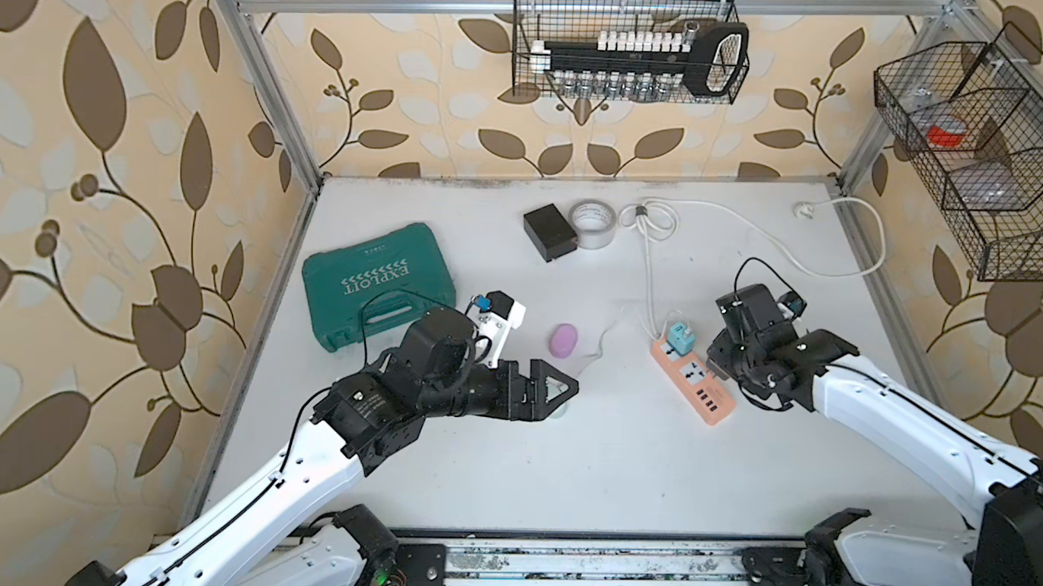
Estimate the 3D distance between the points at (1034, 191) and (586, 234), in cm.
67.1
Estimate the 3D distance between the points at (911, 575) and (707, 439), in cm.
35.3
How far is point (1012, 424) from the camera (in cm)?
83.4
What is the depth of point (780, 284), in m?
0.749
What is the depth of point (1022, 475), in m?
0.433
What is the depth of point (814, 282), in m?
1.051
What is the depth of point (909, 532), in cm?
56.8
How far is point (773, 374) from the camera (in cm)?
61.3
